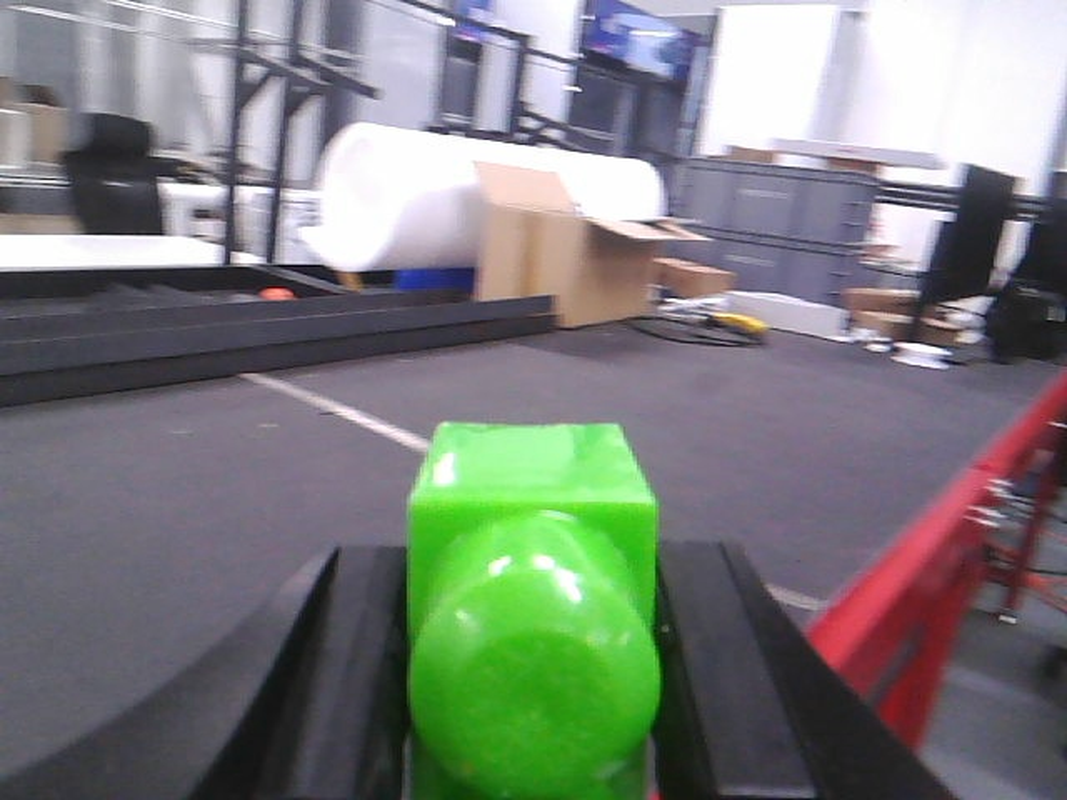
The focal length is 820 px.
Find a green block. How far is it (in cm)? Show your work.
Location: (530, 545)
Edges: (409, 611), (652, 611)
Apparent span = 652 - 409 = 243 px
True span ≈ 3.1 cm
Distance = focal length × true span / apparent span = 820 × 3.1 / 243 = 10.5 cm
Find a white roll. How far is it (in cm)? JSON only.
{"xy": [402, 200], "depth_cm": 195.0}
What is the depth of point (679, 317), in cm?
219.6
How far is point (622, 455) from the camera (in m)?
0.12
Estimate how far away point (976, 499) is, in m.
1.11
